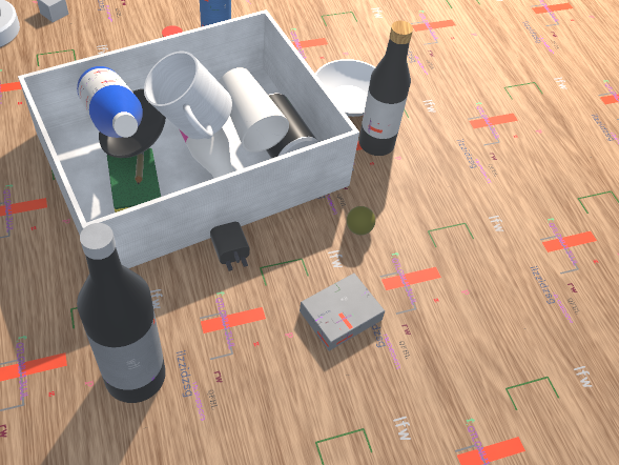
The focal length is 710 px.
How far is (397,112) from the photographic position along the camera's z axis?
42.53 inches

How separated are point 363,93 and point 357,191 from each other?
0.22 meters

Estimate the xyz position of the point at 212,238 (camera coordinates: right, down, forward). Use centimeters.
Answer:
(-13.6, 0.8, 100.6)

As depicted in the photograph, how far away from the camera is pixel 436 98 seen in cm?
124.4

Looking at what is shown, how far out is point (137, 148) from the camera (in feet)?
3.52

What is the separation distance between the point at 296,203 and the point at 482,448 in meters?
0.43

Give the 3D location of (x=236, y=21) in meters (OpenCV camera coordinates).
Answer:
(-0.116, -0.338, 1.142)

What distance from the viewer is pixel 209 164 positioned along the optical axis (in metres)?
1.06

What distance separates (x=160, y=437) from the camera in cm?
86.0

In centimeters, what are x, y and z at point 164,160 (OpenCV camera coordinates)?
(-22.6, -11.2, 111.0)

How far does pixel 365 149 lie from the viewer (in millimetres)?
1155

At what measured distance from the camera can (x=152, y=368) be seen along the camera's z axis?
0.84 metres

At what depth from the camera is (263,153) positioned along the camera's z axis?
1135 millimetres

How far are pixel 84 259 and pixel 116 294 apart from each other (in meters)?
0.31

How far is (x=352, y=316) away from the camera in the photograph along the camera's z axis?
37.26 inches

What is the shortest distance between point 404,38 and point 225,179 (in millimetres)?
314
